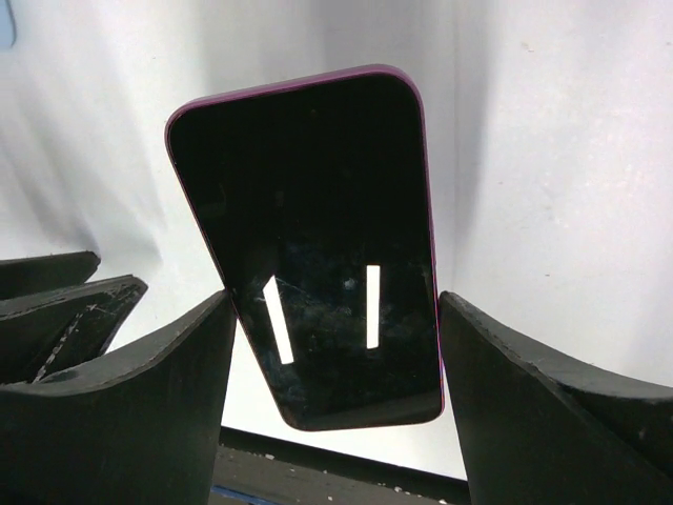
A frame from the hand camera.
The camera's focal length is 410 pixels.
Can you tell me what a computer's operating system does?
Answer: It manages the computer's hardware and lets other programs run.
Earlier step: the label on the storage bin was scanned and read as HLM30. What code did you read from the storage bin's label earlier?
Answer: The storage bin's label read HLM30.
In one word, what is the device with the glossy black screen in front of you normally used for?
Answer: Communication
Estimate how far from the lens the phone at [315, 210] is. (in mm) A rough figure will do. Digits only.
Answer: 131
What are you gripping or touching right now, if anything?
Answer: I am gripping a phone by its sides.
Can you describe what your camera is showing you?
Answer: A dark-screened phone with a purplish edge is between two black gripper fingers above a white surface.
